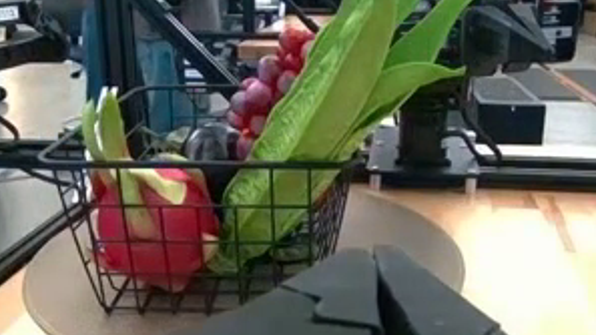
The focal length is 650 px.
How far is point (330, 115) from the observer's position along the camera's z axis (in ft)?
1.303

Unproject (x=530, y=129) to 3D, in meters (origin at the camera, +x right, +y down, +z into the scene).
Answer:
(0.843, -0.138, 2.346)

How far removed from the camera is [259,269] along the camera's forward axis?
1.789 ft

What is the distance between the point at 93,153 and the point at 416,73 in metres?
0.217

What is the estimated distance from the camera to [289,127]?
0.425 meters

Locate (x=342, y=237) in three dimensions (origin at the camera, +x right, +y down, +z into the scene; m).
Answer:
(0.042, 0.067, 0.613)

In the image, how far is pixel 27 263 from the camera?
1.888 ft

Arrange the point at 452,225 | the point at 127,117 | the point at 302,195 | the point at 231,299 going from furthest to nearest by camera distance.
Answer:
the point at 127,117 → the point at 452,225 → the point at 231,299 → the point at 302,195

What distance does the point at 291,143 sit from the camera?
0.423 metres

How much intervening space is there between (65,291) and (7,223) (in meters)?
2.562

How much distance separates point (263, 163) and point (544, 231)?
0.329 m

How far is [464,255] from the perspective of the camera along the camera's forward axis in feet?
1.880

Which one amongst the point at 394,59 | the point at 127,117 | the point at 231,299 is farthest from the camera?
the point at 127,117

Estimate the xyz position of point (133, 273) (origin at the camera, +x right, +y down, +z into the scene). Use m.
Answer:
(-0.121, 0.078, 0.475)

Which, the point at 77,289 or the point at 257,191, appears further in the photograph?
the point at 77,289

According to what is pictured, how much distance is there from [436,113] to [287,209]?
0.337 meters

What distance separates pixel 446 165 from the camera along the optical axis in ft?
2.465

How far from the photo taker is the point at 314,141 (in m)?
0.418

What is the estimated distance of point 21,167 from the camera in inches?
32.73

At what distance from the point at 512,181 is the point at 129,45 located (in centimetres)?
47.5

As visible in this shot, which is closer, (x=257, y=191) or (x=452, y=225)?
(x=257, y=191)

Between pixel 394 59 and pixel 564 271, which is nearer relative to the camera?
pixel 394 59

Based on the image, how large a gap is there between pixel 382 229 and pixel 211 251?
206mm
